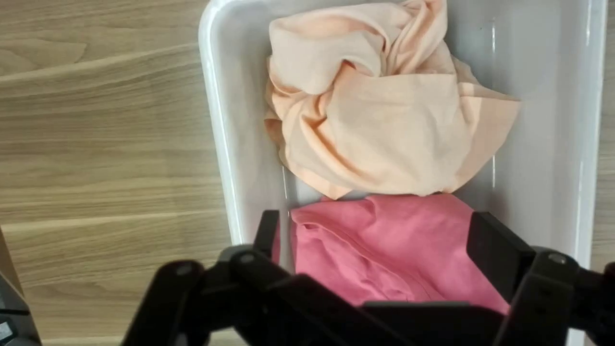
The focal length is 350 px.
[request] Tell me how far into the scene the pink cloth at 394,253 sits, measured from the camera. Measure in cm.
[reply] 31.9
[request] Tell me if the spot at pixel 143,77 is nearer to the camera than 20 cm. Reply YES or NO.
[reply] NO
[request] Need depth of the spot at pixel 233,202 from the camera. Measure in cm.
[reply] 27.8
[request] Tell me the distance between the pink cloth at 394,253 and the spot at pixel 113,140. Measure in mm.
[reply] 312
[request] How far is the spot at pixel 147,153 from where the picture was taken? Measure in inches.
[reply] 14.9
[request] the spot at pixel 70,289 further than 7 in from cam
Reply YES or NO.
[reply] YES
